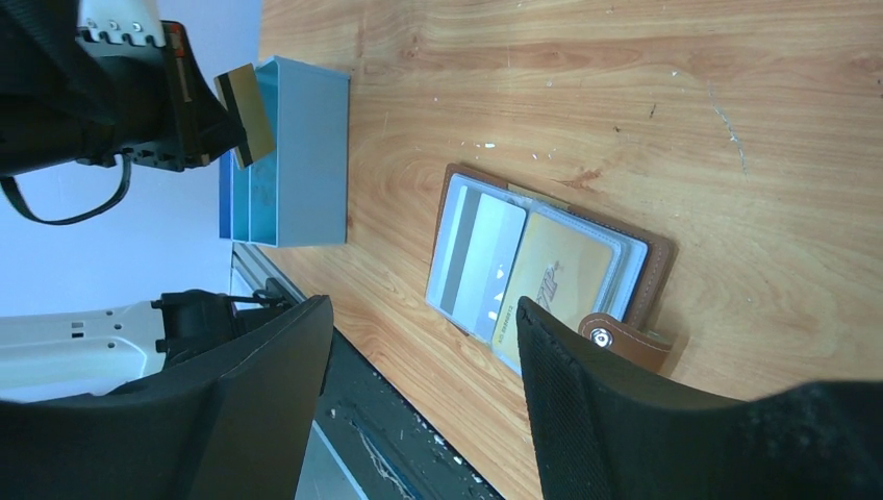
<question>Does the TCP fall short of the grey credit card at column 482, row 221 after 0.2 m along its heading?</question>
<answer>no</answer>
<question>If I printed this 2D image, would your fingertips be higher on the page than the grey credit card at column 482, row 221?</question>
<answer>no</answer>
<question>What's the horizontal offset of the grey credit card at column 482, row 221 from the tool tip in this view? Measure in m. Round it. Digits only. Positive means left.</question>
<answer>-0.03</answer>
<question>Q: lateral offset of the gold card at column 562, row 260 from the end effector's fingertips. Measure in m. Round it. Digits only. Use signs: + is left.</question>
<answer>-0.07</answer>
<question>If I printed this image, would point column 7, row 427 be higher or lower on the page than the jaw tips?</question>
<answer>lower</answer>
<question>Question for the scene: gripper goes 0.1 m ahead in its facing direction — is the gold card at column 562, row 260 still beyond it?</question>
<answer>no</answer>
